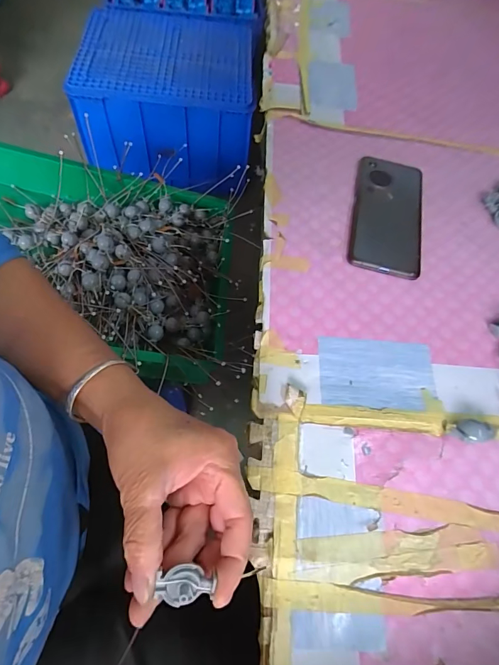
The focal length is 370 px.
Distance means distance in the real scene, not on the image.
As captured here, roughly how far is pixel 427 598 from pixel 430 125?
53.2cm

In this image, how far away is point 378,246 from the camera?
15.40 inches

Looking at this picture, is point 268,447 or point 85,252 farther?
point 85,252

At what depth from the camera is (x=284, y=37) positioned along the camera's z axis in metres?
0.559

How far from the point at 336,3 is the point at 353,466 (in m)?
0.709

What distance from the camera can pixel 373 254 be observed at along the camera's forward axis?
386 mm

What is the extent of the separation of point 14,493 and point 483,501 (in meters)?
0.344

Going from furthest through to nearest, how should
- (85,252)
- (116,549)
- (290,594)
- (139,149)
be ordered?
(139,149) → (85,252) → (116,549) → (290,594)

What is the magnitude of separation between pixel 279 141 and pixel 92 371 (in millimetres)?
362

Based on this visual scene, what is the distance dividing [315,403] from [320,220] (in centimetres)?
20.7

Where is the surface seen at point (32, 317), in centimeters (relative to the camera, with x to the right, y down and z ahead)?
(-17.6, -1.2, 29.7)

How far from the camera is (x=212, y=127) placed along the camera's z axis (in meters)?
1.134

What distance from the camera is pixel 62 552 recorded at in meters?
0.307

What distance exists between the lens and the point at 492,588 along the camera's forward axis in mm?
274

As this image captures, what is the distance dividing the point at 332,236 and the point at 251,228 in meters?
0.302

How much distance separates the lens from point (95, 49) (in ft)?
3.808

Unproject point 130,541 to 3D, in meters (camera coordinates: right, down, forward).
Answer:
(-0.069, 0.121, 0.212)

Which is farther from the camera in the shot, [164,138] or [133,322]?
[164,138]

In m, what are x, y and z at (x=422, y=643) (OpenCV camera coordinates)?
(0.122, 0.221, 0.261)

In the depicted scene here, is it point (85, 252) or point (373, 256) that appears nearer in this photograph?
point (373, 256)

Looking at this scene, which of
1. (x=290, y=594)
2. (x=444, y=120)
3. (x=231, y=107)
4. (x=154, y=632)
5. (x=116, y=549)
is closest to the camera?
(x=290, y=594)

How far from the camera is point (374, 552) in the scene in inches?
10.83

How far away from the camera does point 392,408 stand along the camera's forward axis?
0.324 meters
